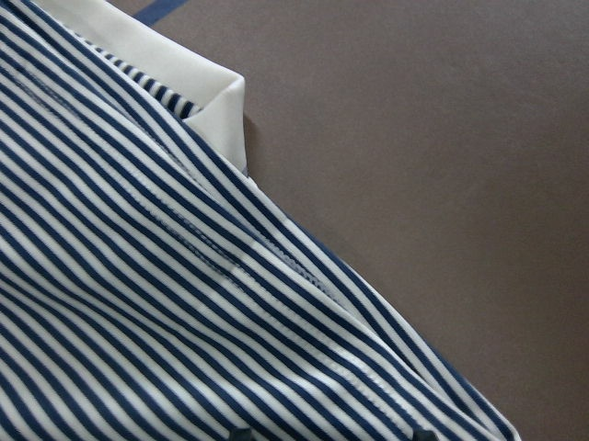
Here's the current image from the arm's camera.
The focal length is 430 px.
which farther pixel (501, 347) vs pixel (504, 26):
pixel (504, 26)
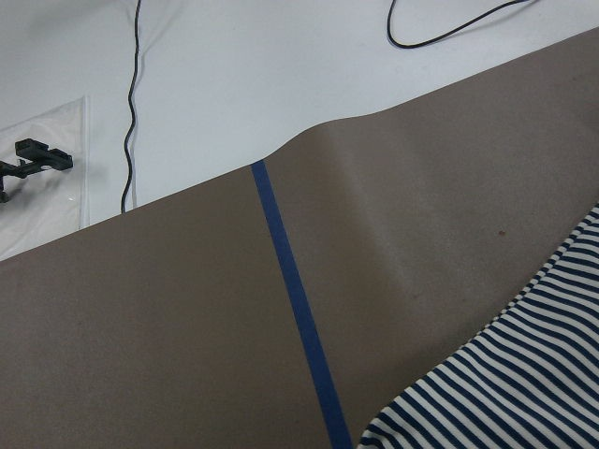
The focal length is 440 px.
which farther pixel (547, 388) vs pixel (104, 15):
pixel (104, 15)
